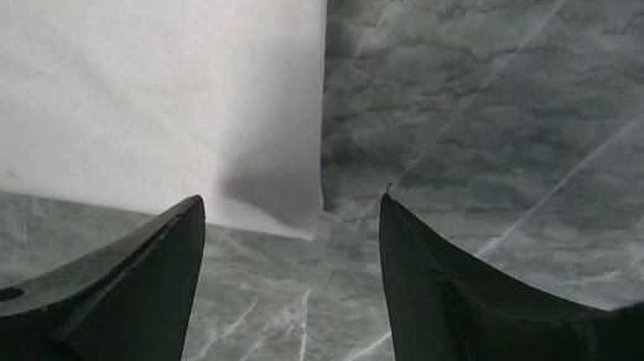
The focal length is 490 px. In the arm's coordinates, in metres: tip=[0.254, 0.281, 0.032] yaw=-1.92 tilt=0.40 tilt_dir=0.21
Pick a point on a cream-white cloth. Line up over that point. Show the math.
Cream-white cloth: pixel (114, 16)
Where the gripper would land: (303, 180)
Gap right in the image ≈ -0.057 m
Gap up in the image ≈ 0.053 m
Image right, in the arm's axes = (cos(yaw), sin(yaw)) = (cos(-1.92), sin(-1.92)) = (-0.342, -0.940)
Image up, in the arm's axes = (-sin(yaw), cos(yaw)) = (0.940, -0.342)
Move = gap right × image right + gap up × image up = -0.057 × (-0.342, -0.940) + 0.053 × (0.940, -0.342) = (0.069, 0.035) m
Goal = tip + move = (0.254, 0.281) + (0.069, 0.035) = (0.323, 0.316) m
Length of the move = √(0.069² + 0.035²) = 0.077 m
Lined up before moving (within 0.02 m)? 0.077 ≥ 0.02, so no
